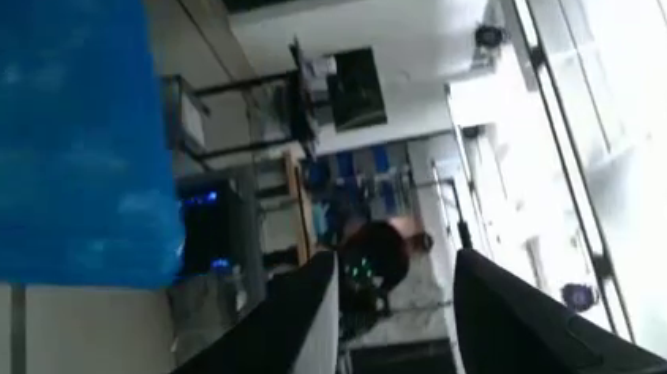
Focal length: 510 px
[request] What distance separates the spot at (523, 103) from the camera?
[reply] That's 4.95m.
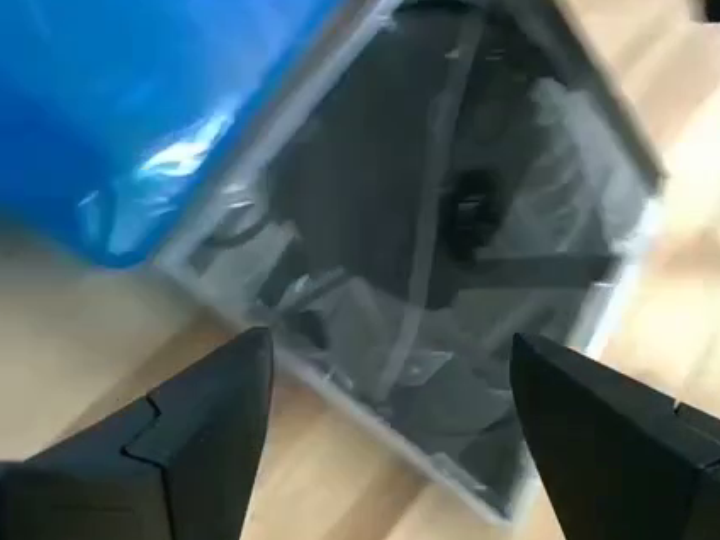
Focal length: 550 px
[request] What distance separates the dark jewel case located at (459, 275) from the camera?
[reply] That's 0.16m.
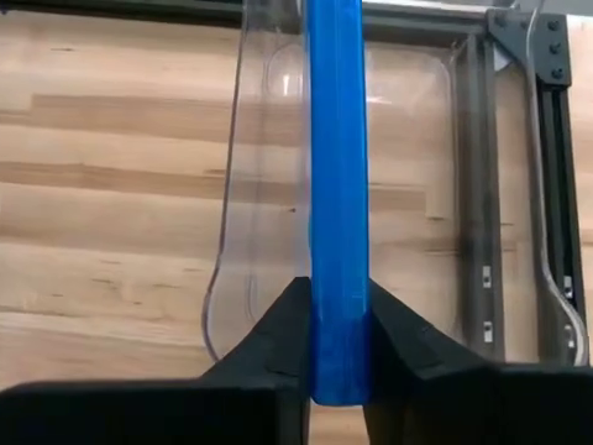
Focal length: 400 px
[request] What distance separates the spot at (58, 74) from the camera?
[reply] That's 0.30m.
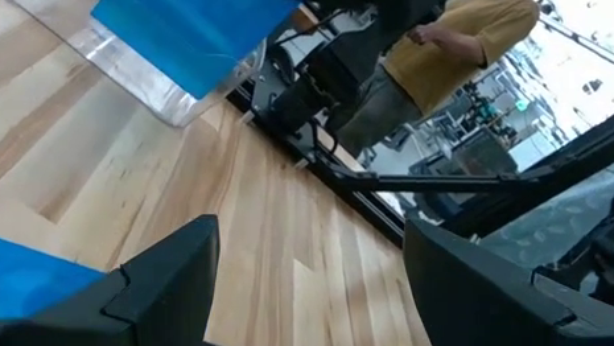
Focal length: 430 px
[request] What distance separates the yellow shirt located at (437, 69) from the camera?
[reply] That's 1.78m.
